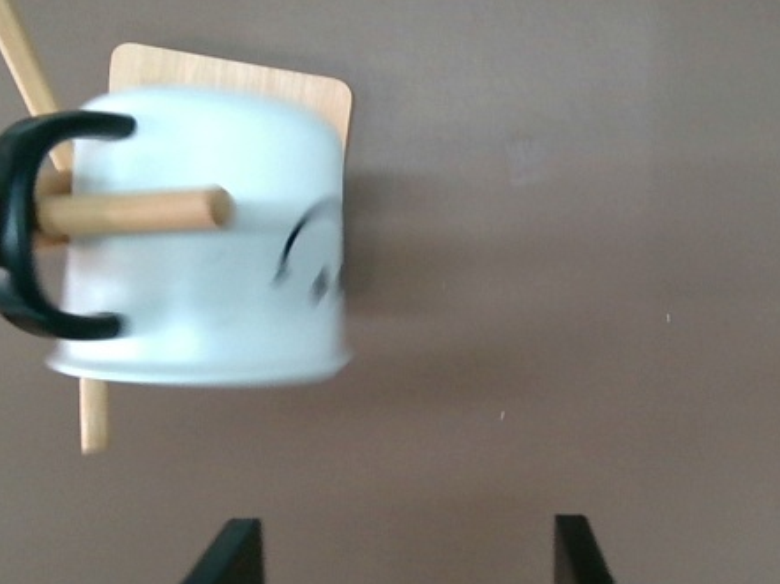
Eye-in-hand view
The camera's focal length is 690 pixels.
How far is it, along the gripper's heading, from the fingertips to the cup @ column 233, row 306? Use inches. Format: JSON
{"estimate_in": 2}
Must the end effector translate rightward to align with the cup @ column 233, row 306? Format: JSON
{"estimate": false}
